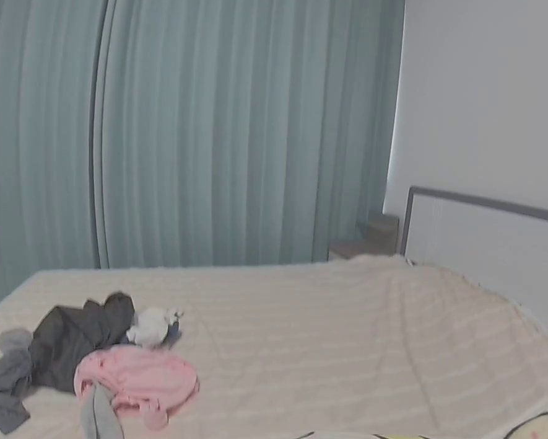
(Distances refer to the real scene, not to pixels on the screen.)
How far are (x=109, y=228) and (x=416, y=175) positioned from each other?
1746 millimetres

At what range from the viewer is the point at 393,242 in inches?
74.16

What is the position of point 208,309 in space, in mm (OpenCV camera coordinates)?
(-235, 308, 1102)

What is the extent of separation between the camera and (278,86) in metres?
1.787

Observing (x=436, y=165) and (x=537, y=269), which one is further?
(x=436, y=165)

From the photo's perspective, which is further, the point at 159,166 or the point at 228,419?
the point at 159,166

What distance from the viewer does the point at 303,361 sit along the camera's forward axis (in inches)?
30.74

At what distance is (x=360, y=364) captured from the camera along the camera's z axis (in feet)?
2.474

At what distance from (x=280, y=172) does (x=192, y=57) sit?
0.792 meters

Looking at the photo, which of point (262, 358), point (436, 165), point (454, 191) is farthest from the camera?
point (436, 165)

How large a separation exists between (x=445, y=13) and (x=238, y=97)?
124.8 cm

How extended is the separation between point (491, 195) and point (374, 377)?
1.017 meters

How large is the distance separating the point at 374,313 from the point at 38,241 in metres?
1.760

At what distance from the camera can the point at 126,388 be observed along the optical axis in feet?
1.887

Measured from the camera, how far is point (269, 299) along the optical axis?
121.1cm

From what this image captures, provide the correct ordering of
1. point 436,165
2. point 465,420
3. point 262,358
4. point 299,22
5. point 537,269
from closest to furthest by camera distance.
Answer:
point 465,420
point 262,358
point 537,269
point 436,165
point 299,22

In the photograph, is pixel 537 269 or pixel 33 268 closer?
pixel 537 269

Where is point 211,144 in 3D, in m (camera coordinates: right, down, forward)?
(-0.340, -0.404, 1.751)

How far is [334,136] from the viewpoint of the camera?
1.942 metres

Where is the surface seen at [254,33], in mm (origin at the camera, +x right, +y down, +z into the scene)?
(-131, -1035, 1713)

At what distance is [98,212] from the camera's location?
1.655 meters

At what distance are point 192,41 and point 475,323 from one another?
1.845m

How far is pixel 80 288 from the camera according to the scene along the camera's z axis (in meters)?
1.229
